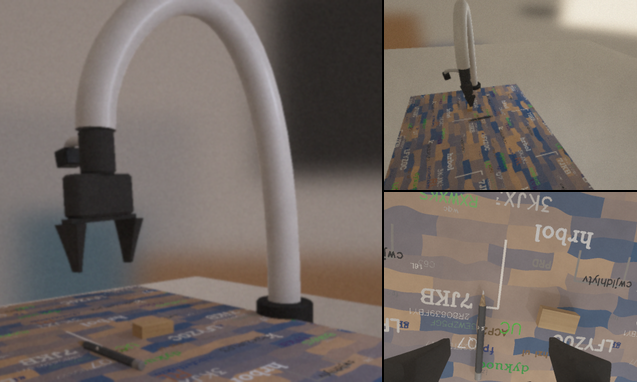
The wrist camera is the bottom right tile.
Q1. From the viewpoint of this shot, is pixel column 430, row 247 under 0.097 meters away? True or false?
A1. False

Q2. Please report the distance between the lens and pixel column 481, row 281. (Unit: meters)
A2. About 0.224 meters.

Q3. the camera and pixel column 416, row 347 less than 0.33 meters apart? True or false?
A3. True

